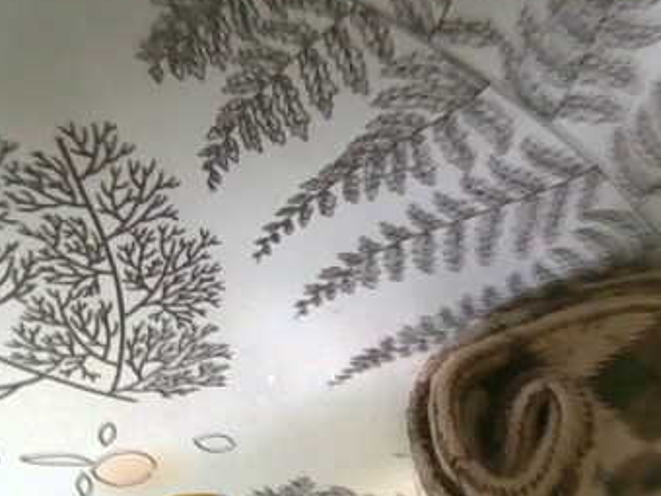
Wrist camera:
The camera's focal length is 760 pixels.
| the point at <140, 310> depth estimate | 0.10 meters |
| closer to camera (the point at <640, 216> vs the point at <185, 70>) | the point at <185, 70> |
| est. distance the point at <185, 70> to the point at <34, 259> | 0.03 meters |
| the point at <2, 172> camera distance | 0.08 meters |
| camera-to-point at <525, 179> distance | 0.10 meters |
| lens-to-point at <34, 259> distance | 0.09 meters |
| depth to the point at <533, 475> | 0.10 meters |
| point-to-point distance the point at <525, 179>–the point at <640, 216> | 0.02 meters |
